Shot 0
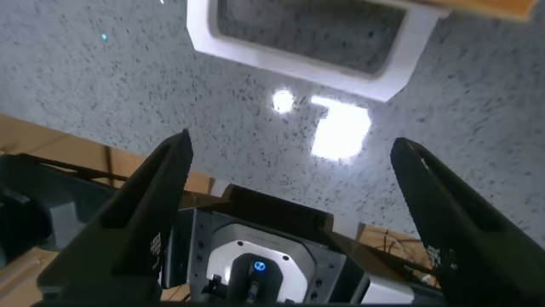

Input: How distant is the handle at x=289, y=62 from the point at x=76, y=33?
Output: 19.8 cm
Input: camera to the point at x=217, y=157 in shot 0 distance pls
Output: 26.6 cm
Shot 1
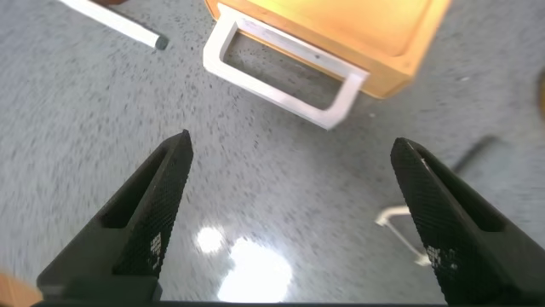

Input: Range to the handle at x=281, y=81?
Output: 29.6 cm
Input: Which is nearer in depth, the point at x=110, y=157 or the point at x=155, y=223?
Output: the point at x=155, y=223
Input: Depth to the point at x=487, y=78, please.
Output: 28.5 cm
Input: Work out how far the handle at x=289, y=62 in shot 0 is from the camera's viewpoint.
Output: 17.8 cm
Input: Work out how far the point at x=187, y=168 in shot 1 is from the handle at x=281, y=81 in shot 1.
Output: 20.0 cm
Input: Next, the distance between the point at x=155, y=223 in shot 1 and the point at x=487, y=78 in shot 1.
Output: 34.4 cm
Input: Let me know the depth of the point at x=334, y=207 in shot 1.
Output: 28.8 cm
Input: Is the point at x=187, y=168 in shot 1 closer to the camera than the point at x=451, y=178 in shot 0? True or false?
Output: false
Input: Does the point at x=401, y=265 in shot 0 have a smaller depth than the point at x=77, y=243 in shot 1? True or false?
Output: false
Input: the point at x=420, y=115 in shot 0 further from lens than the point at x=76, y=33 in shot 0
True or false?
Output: false
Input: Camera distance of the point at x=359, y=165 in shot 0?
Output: 23.6 cm
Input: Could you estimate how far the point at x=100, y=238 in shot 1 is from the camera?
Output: 7.2 cm
